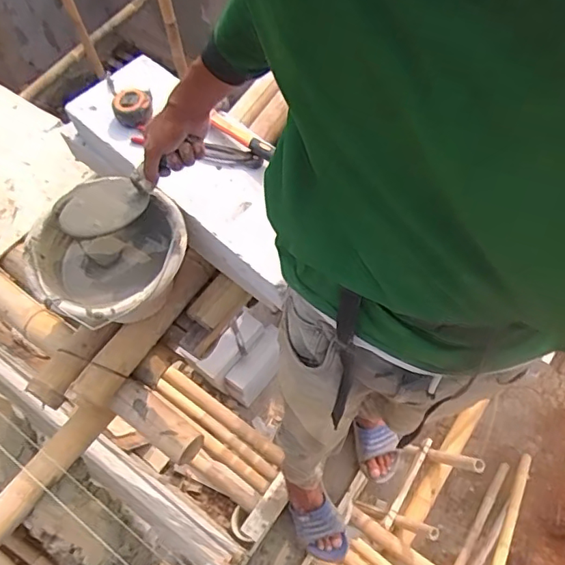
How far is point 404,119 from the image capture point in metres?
0.28

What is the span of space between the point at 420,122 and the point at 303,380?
1.481 ft

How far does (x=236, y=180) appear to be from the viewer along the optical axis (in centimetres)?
89.0

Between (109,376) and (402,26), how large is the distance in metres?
0.82

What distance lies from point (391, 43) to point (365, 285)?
0.861 feet

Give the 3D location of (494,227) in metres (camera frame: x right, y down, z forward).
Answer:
(0.122, -0.032, 0.303)

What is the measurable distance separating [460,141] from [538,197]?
0.155 feet

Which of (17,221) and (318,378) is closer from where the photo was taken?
(318,378)

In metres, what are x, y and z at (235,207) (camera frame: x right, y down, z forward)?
(-0.078, -0.124, 0.865)

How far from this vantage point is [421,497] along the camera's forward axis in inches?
92.89

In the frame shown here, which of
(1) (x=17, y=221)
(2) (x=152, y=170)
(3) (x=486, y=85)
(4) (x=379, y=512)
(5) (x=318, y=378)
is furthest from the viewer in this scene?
(4) (x=379, y=512)

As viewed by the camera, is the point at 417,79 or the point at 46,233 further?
the point at 46,233

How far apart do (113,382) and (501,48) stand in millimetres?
850

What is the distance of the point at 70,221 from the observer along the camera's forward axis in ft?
2.67

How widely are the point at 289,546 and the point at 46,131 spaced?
47.02 inches

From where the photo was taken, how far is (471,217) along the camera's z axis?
0.31 meters

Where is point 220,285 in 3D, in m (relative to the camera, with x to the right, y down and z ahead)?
(-0.115, 0.005, 0.965)

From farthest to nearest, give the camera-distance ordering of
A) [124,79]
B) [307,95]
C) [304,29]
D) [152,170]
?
[124,79] → [152,170] → [307,95] → [304,29]

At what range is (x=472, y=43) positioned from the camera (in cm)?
22.0

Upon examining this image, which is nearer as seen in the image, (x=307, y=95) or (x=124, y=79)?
(x=307, y=95)

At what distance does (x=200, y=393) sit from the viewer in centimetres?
256.1

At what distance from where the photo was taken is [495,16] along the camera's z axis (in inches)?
8.13

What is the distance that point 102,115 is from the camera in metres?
0.98
